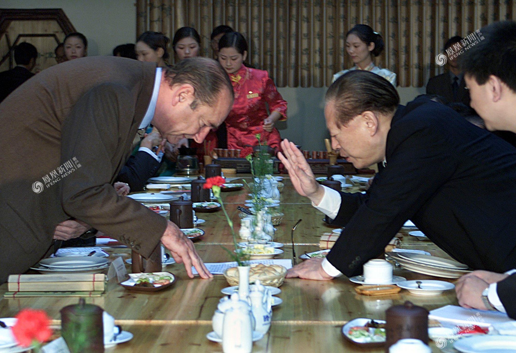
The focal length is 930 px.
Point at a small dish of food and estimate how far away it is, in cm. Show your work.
Pixel: (148, 281)
Edge pixels: (119, 283), (175, 279)
Apparent span = √((175 - 119)² + (283 - 279)²) = 56 px
True span ≈ 15.9 cm
Distance from the camera = focal length × true span / apparent span = 930 × 15.9 / 56 = 264.1 cm
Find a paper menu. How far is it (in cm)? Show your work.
Pixel: (233, 263)
Edge pixels: (192, 269), (291, 260)
Apparent span = √((291 - 192)² + (269 - 260)²) = 99 px
True span ≈ 31.1 cm
Distance from the camera = focal length × true span / apparent span = 930 × 31.1 / 99 = 292.2 cm
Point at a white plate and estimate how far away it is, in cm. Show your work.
Pixel: (432, 269)
Edge pixels: (395, 260), (470, 271)
Apparent span = √((470 - 395)² + (271 - 260)²) = 76 px
True span ≈ 22.5 cm
Distance from the camera = focal length × true span / apparent span = 930 × 22.5 / 76 = 275.3 cm
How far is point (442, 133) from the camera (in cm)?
274.7
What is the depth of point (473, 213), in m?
2.76
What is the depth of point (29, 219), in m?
2.77
